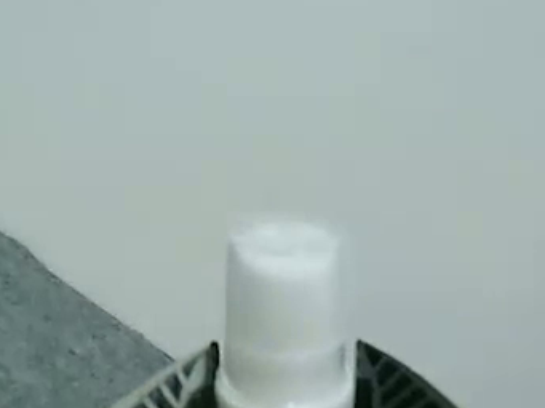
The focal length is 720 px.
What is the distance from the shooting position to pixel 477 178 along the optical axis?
540 millimetres

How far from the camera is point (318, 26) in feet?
1.69

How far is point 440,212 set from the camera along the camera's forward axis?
0.55m

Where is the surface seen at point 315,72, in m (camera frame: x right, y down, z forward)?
(0.031, -0.093, 0.526)

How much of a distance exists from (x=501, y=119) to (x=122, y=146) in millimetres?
281

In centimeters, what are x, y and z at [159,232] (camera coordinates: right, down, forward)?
(-8.8, 2.3, 57.2)

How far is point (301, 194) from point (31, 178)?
8.05 inches

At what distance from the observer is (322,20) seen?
0.51 metres

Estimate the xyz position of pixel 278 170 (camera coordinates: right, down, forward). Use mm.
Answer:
(5, -25, 550)

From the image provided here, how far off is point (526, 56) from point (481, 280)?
0.571ft

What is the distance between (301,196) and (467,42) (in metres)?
0.16

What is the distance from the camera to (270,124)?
0.54 m

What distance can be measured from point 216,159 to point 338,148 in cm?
9.1

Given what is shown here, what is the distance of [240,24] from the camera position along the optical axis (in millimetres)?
521

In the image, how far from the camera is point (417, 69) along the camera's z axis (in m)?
0.52

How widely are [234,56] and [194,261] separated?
0.529ft

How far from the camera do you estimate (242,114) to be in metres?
0.54

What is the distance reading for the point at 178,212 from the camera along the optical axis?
565 mm
